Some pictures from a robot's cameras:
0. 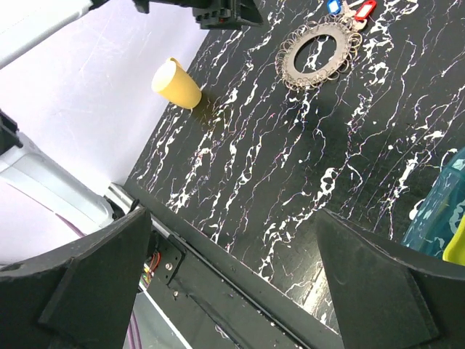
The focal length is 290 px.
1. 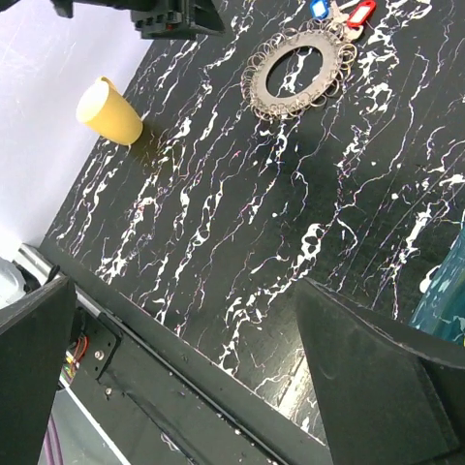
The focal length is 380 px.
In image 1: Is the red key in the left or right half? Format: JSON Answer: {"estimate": "right"}
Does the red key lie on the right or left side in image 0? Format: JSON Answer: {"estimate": "right"}
